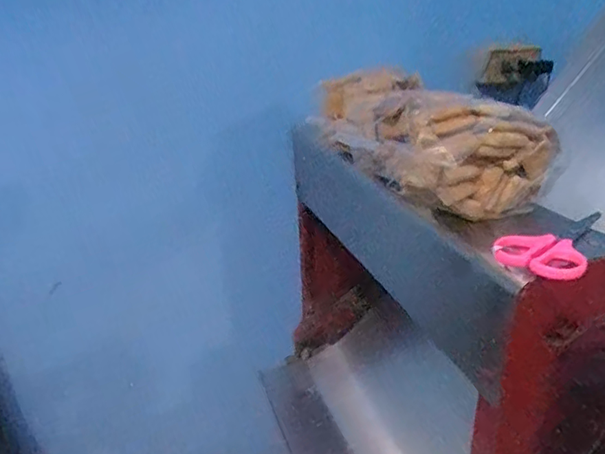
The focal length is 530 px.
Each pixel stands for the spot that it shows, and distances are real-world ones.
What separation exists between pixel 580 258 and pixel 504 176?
10.0 centimetres

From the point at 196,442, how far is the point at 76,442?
0.987 feet

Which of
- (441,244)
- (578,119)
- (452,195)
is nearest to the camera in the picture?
(452,195)

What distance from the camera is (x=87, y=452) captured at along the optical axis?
1.348 meters

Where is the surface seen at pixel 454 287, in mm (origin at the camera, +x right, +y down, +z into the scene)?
(276, 110, 961)

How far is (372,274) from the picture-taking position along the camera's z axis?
976 mm

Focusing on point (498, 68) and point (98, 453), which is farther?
point (98, 453)

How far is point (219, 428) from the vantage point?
1.326 metres

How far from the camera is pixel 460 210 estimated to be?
17.91 inches

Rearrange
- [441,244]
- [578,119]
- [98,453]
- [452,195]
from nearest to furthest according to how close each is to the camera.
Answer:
[452,195]
[578,119]
[441,244]
[98,453]

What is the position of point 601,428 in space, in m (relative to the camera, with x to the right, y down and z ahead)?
(0.298, 0.200, 0.529)

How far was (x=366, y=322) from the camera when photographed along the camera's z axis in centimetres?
100.6

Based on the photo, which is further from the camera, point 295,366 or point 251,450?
point 251,450

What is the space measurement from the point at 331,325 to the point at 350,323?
3.5 cm

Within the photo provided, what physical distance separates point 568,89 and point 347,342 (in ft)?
1.916

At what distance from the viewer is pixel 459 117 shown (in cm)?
45.1

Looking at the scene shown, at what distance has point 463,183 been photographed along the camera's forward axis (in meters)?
0.448

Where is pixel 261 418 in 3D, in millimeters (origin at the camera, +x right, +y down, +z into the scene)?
(-100, 467, 1296)

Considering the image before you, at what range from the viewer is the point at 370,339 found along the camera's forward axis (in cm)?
102.6

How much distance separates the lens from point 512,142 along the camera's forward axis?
1.451ft

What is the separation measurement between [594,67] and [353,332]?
0.611m

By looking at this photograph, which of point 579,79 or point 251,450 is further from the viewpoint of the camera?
point 251,450

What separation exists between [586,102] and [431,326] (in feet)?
1.521
